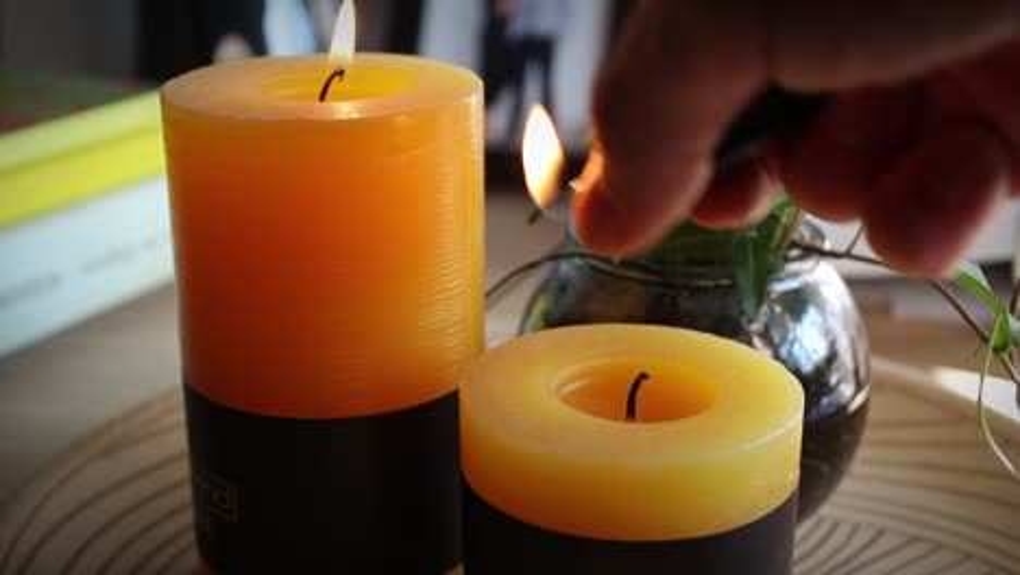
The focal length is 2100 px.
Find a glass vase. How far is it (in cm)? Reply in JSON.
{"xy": [718, 306], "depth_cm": 56.8}
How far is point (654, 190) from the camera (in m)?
0.396
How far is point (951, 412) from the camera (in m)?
0.661
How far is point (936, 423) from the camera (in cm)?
66.0
